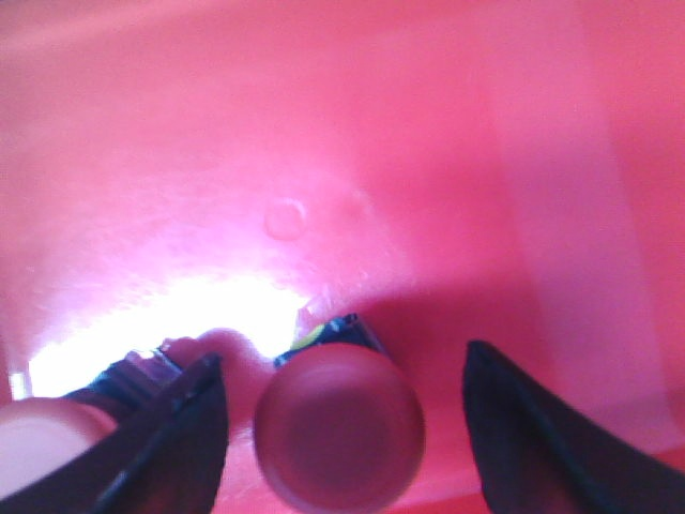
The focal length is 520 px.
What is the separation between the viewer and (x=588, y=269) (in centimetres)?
18.5

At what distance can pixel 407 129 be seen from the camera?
191 mm

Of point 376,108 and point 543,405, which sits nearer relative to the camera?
point 543,405

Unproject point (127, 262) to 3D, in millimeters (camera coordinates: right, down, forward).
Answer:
(-80, 6, 193)

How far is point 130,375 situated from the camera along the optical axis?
0.16 m

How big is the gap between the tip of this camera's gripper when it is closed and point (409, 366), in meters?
0.07

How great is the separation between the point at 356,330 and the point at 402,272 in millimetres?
28

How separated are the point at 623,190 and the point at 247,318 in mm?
140

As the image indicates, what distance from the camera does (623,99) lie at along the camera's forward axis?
18.8cm

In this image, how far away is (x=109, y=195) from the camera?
0.20 meters

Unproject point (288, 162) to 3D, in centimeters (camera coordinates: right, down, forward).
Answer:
(-2.1, -3.1, 19.3)

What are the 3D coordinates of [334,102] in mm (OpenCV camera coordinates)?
(-4, -53, 193)

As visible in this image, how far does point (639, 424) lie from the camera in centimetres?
18.3

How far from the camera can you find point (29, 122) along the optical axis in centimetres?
20.0

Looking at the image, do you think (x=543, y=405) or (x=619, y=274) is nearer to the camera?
(x=543, y=405)

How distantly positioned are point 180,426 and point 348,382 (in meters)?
0.04

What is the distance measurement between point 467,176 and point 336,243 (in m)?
0.05

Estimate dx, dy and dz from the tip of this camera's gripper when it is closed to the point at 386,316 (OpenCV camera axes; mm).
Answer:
(14, -6, 71)

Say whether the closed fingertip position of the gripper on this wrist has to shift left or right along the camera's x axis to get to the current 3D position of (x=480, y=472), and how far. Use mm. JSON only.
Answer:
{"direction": "right", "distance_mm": 27}

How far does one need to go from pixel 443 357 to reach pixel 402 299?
0.081 ft

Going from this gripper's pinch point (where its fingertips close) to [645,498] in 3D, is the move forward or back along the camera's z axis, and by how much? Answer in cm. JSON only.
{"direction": "back", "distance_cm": 5.6}

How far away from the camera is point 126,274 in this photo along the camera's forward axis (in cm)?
19.3

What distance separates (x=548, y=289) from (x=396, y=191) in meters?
0.06

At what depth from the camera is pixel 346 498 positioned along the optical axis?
11.0 cm
